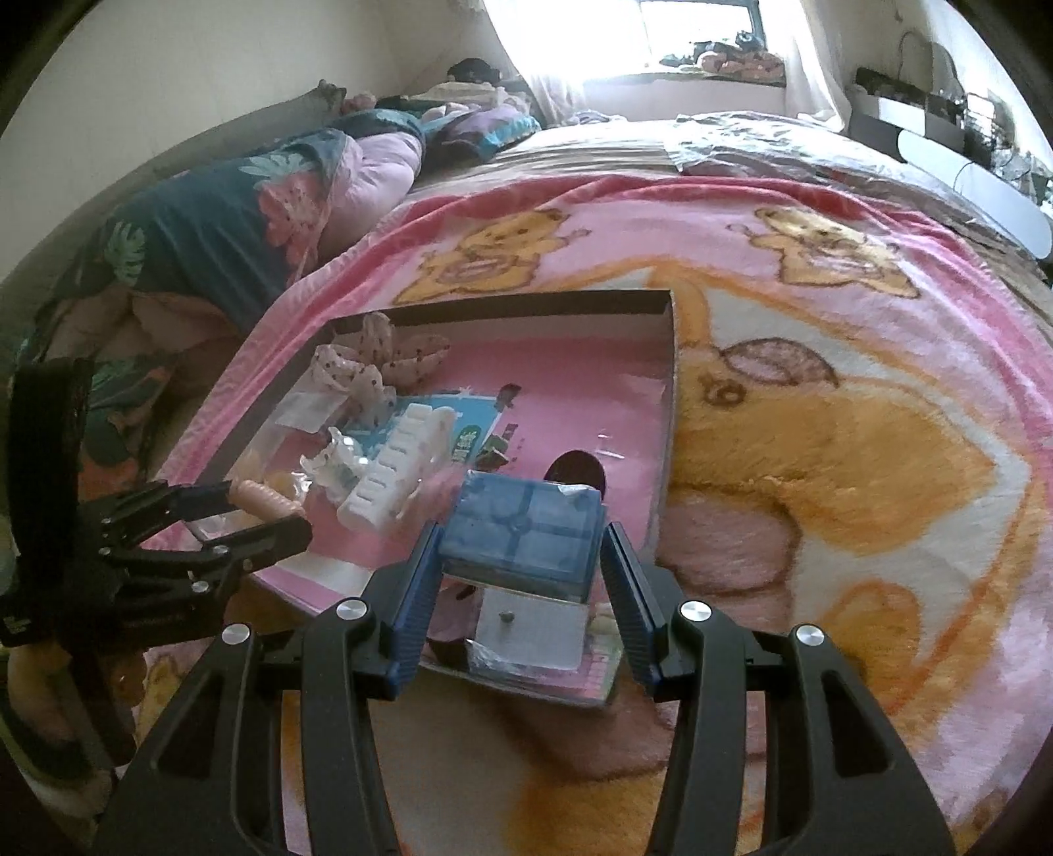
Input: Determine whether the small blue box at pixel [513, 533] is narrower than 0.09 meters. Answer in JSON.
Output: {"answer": true}
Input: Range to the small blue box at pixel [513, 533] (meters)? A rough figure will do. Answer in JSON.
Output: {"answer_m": 0.11}
